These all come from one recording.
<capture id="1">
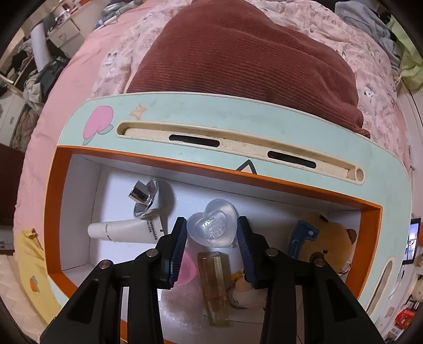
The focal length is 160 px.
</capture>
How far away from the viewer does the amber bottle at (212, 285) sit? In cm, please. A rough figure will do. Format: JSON {"estimate_cm": 11}
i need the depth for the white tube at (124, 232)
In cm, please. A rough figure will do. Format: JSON {"estimate_cm": 13}
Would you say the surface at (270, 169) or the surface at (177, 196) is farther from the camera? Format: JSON {"estimate": "surface at (177, 196)"}
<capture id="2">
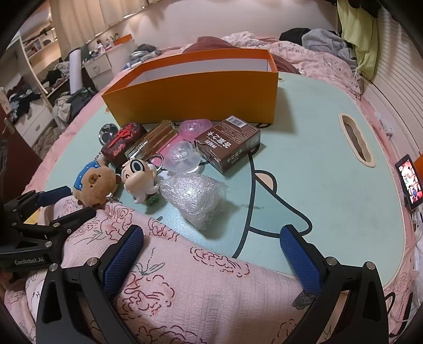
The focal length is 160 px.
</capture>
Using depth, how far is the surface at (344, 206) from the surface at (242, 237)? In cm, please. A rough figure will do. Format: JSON {"estimate_cm": 11}
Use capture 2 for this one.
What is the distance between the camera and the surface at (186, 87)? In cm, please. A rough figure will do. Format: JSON {"estimate_cm": 17}
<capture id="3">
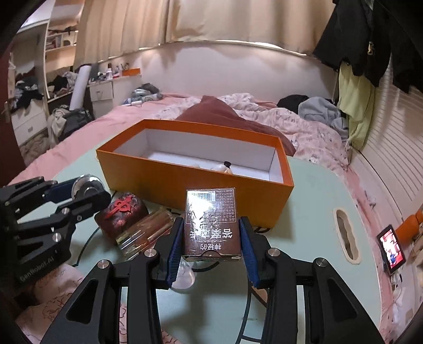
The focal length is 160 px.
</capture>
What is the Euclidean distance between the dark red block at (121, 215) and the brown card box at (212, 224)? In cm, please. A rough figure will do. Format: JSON {"estimate_cm": 11}
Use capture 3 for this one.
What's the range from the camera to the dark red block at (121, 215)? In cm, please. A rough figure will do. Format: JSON {"estimate_cm": 16}
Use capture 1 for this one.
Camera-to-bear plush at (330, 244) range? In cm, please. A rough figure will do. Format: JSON {"estimate_cm": 8}
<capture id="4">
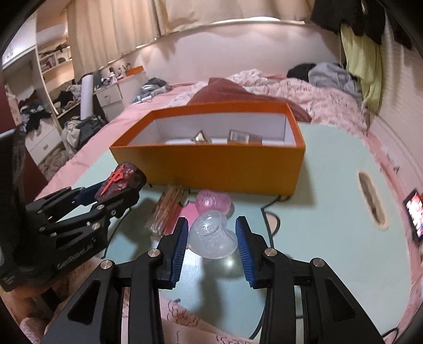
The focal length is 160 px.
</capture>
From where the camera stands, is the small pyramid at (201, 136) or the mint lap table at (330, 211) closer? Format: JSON {"estimate": "mint lap table"}
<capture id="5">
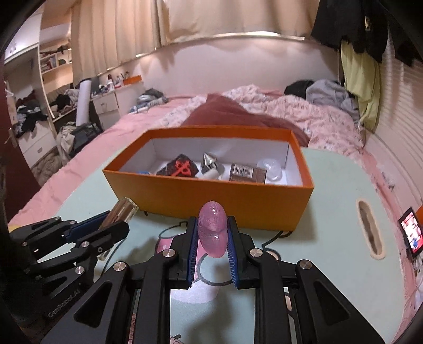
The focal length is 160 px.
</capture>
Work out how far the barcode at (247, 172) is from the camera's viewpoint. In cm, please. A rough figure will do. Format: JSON {"estimate_cm": 18}
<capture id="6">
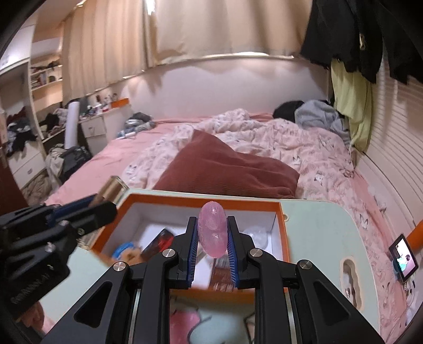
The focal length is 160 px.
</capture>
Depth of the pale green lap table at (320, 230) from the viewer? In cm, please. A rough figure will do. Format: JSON {"estimate_cm": 25}
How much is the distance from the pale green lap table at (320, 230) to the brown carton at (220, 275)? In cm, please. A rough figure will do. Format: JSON {"estimate_cm": 21}
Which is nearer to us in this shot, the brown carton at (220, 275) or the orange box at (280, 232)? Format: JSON {"estimate": "brown carton"}
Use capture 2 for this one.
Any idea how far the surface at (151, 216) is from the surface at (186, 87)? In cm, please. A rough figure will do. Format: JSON {"estimate_cm": 15}
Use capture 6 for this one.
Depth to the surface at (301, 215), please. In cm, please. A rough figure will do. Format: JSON {"estimate_cm": 28}
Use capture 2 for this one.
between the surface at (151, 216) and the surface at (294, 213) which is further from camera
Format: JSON {"estimate": "surface at (151, 216)"}
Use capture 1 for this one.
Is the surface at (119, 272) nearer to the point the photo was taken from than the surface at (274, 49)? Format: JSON {"estimate": true}
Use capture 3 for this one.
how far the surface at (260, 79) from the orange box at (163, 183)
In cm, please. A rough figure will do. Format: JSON {"estimate_cm": 125}
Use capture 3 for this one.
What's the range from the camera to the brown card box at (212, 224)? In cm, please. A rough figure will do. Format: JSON {"estimate_cm": 11}
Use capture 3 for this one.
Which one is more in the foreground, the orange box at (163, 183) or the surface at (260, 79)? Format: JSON {"estimate": "orange box at (163, 183)"}
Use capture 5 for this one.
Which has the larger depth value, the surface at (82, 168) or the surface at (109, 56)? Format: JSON {"estimate": "surface at (109, 56)"}
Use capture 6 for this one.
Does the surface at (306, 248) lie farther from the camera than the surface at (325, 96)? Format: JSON {"estimate": false}
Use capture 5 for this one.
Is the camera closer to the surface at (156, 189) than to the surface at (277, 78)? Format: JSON {"estimate": true}
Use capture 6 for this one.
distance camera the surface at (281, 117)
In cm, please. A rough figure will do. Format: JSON {"estimate_cm": 103}
